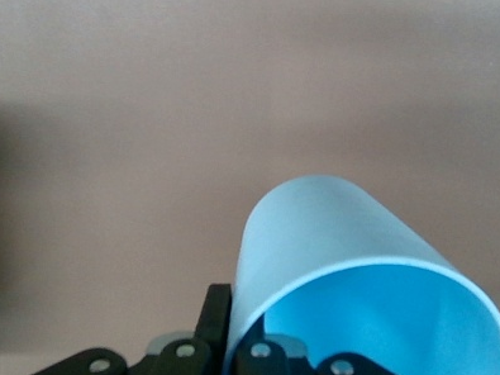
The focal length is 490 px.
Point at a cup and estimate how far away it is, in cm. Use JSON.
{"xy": [351, 279], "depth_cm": 21.4}
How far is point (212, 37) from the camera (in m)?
0.423
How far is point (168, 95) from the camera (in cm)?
43.8
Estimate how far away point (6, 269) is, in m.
0.487
